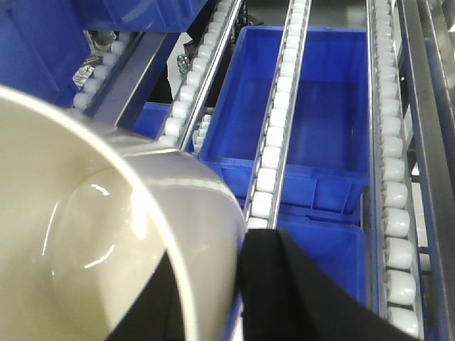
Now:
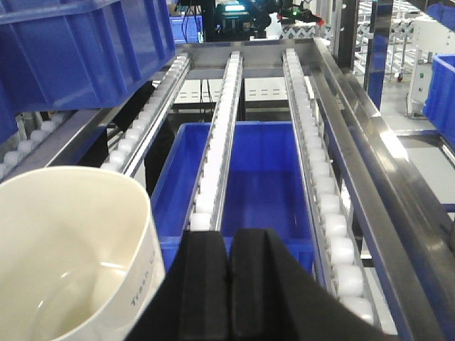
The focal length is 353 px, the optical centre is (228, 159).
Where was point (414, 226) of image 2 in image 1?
out of view
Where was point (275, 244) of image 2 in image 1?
on the gripper
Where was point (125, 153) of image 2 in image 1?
[194, 89]
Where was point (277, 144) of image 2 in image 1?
[344, 54]
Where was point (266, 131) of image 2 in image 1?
[334, 38]
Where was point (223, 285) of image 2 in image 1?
on the gripper
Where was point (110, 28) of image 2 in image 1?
out of view
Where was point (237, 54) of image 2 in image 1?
out of view
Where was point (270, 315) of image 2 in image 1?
on the gripper
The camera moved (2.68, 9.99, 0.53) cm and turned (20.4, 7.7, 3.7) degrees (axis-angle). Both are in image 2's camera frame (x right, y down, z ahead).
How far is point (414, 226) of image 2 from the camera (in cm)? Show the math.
Match in image 1: out of view, so can't triangulate
Depth ≈ 32.9 cm
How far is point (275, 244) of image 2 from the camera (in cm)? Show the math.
Match in image 1: it moves with the camera, so can't triangulate
Depth ≈ 10.3 cm
